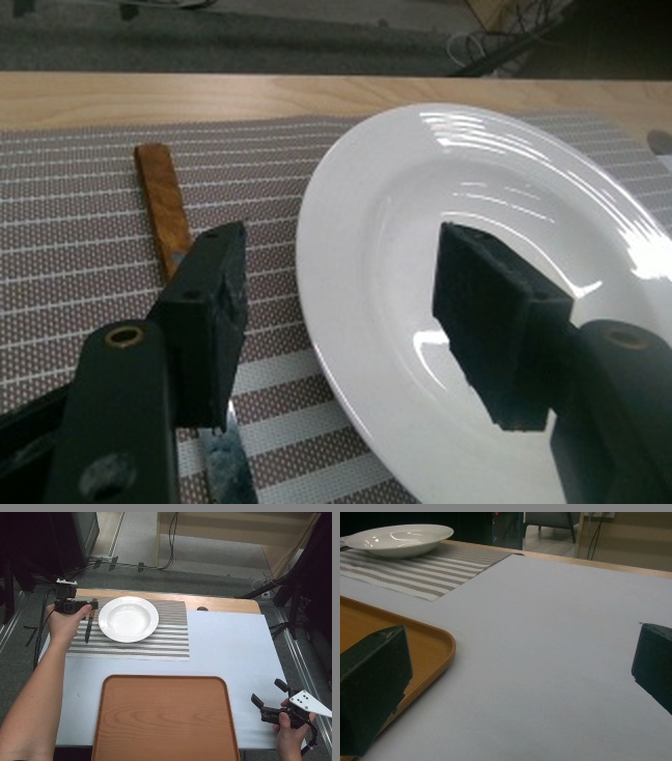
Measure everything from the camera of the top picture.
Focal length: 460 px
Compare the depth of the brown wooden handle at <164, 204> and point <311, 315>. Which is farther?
brown wooden handle at <164, 204>

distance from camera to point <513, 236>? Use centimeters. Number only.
25.2

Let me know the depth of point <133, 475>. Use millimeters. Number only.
46

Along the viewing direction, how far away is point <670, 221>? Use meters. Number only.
0.324

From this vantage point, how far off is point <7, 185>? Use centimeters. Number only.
18.6

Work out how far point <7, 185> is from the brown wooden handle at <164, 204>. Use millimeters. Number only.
70

